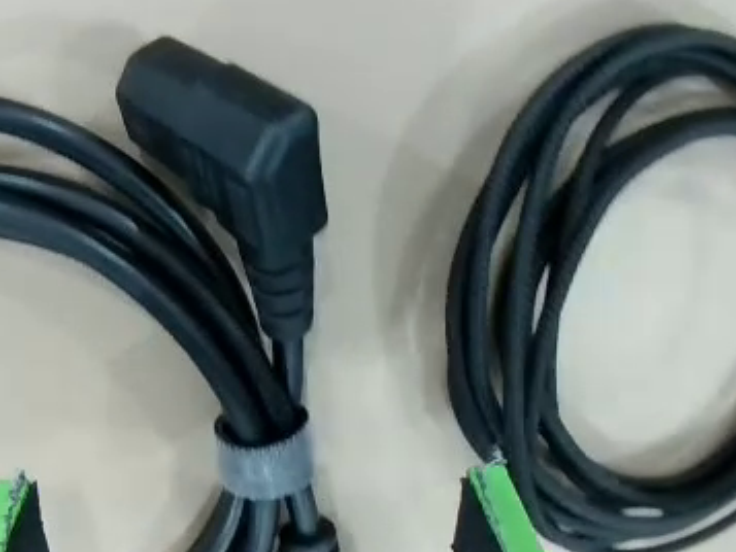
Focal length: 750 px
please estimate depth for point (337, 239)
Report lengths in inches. 6 inches.
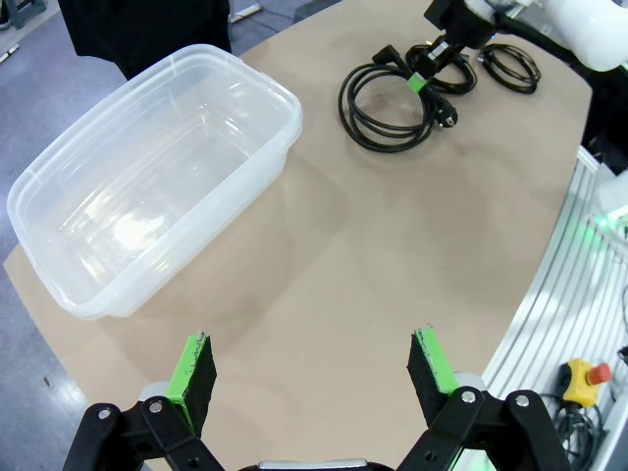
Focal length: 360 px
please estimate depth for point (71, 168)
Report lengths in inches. 14 inches.
